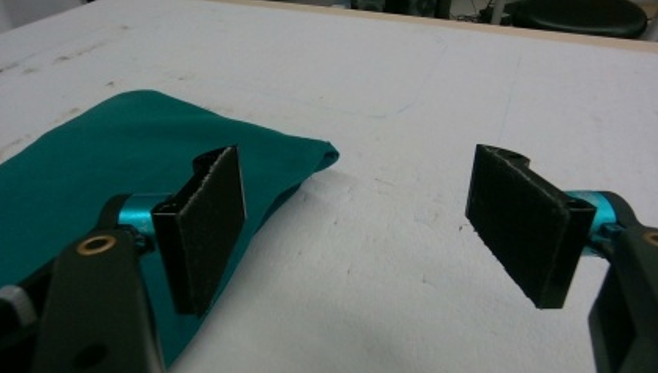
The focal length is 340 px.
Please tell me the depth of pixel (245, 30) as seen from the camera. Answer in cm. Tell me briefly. In this image, the depth of pixel (245, 30) is roughly 42.6 centimetres.
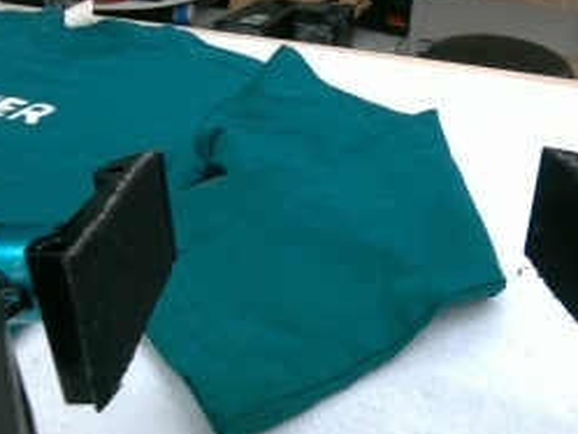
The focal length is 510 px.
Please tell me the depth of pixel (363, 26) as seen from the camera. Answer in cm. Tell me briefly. In this image, the depth of pixel (363, 26) is roughly 236.6 centimetres.
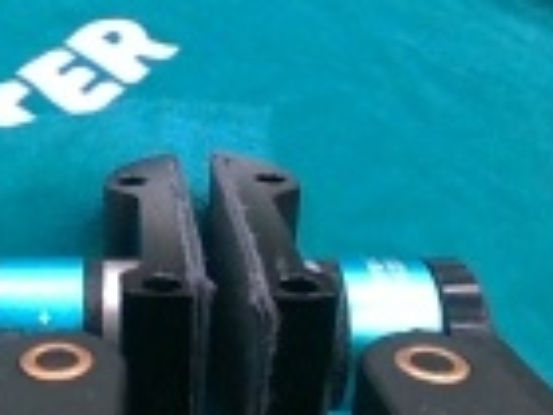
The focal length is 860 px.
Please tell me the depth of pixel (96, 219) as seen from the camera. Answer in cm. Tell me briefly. In this image, the depth of pixel (96, 219) is roughly 19.8 centimetres.
